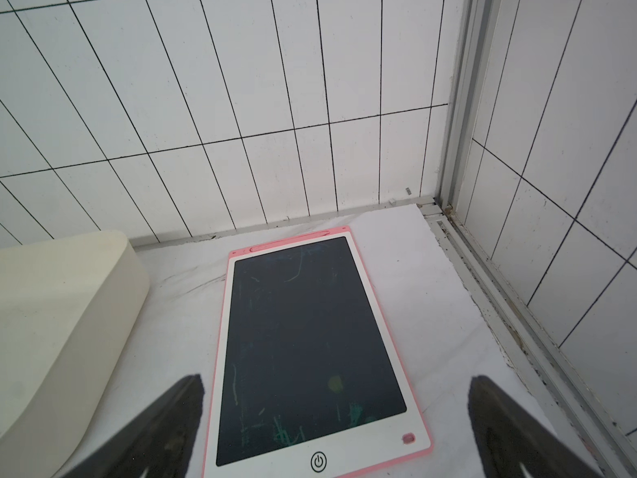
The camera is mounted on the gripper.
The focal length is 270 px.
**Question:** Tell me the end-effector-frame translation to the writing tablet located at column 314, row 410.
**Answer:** 2.0 cm to the left, 15.7 cm down, 9.4 cm forward

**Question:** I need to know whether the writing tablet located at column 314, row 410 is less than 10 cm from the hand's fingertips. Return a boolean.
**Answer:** false

